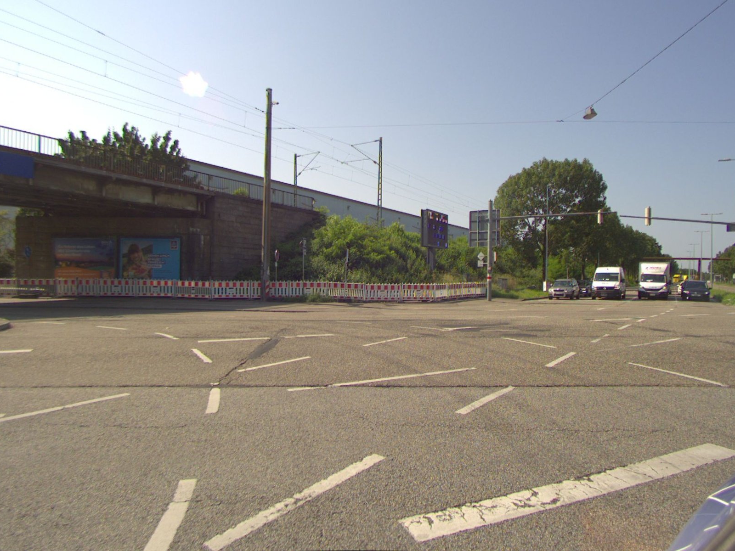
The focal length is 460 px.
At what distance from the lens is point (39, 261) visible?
26786 millimetres

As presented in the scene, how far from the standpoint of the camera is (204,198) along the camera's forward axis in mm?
27853

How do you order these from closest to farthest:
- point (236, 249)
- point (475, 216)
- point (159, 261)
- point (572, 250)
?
point (159, 261) < point (236, 249) < point (475, 216) < point (572, 250)

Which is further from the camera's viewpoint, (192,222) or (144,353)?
(192,222)

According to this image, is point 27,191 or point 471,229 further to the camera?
point 471,229

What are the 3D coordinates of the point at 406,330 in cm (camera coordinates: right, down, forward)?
(93, 126, 1089)

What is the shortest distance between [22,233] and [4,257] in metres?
7.39

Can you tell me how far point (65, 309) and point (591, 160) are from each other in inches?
1709

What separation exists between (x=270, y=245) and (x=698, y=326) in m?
25.2

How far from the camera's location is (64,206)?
2699 centimetres

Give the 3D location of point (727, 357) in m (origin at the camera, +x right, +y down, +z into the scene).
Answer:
(5.99, 1.30, 7.74)

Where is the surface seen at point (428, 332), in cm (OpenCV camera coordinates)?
(141, 126, 1059)

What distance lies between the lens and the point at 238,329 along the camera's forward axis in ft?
36.5

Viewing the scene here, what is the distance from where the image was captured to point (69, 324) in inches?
484

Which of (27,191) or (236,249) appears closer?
(27,191)

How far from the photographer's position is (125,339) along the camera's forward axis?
31.1ft

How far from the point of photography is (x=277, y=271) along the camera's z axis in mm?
28804

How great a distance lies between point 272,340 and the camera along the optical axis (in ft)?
30.4

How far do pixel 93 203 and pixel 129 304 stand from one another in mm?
8741

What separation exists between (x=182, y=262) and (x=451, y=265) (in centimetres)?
2217

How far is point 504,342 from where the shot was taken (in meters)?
9.11

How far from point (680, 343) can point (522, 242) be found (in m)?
36.3

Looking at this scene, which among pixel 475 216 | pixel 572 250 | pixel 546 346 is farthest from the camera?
pixel 572 250
